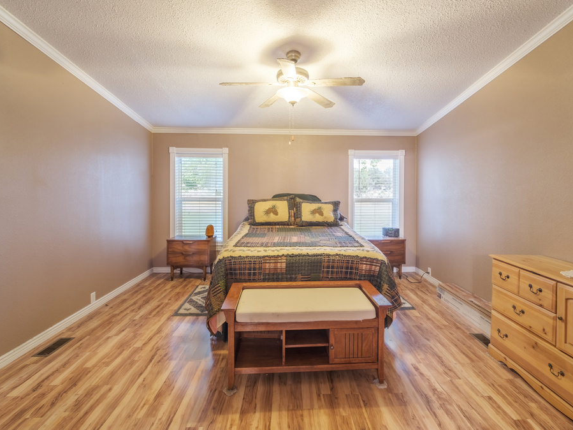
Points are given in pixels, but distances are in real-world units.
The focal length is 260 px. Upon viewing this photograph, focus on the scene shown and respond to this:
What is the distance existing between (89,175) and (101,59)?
108 cm

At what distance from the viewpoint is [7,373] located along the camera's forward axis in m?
1.76

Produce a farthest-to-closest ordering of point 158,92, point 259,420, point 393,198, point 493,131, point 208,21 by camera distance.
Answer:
point 393,198, point 158,92, point 493,131, point 208,21, point 259,420

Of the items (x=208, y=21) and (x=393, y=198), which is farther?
(x=393, y=198)

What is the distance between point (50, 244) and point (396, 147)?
442 centimetres

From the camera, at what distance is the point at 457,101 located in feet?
9.31

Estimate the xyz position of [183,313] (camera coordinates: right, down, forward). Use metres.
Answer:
(-1.04, 1.00, 2.68)

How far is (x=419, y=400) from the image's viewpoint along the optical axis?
4.70 ft

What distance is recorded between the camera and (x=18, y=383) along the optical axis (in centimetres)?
167

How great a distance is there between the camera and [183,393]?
156 cm

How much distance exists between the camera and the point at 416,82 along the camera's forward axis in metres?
2.49

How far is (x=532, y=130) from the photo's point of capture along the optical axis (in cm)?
187

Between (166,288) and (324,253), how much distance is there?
8.03 ft

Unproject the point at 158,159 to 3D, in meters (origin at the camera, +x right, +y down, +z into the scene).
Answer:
(-2.01, -0.88, 4.18)

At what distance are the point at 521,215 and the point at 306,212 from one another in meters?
2.22

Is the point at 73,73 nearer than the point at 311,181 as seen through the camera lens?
Yes

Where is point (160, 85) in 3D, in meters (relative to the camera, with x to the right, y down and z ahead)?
(-1.28, -1.33, 2.71)

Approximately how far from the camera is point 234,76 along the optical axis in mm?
2473

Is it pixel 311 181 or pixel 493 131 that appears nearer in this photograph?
pixel 493 131

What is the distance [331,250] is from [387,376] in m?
0.93

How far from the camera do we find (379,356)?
5.08 ft

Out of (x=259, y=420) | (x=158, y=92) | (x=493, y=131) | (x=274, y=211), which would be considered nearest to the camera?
(x=259, y=420)

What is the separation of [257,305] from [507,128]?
2.50m
